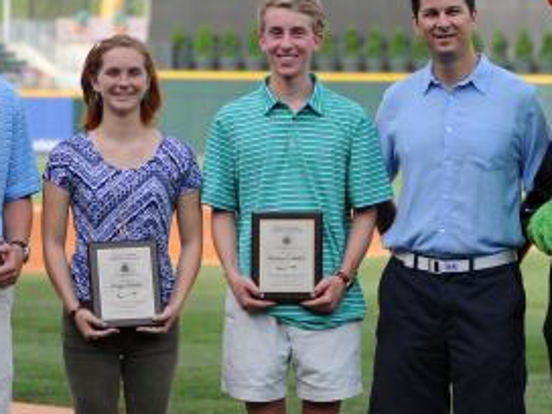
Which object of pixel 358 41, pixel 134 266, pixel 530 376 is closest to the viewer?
pixel 134 266

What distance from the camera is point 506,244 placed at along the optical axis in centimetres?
748

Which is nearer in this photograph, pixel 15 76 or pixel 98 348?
pixel 98 348

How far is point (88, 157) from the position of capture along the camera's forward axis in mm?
7506

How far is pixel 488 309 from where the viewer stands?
7.42 meters

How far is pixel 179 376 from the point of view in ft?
45.8

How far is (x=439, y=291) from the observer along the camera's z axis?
24.5ft

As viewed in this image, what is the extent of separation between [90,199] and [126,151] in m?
0.21

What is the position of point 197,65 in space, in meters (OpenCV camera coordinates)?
(-1.71, -3.10, 50.71)

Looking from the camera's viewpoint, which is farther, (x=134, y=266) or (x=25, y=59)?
(x=25, y=59)

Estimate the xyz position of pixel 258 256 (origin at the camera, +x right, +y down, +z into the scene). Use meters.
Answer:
(-0.06, 0.16, 7.46)

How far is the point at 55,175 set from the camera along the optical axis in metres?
7.53

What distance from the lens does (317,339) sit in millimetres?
7520

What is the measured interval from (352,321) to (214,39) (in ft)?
144

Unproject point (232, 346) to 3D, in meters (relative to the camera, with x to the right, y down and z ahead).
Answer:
(-0.14, 0.46, 7.56)

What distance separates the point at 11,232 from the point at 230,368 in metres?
0.84

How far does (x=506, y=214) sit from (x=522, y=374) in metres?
0.52

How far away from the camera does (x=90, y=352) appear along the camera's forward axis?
750 cm

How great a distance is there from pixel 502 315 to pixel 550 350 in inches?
7.6

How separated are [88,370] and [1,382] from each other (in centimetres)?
31

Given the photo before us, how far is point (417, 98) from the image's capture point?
300 inches

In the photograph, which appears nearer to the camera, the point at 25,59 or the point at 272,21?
the point at 272,21

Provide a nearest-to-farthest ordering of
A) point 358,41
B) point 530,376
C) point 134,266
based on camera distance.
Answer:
point 134,266, point 530,376, point 358,41
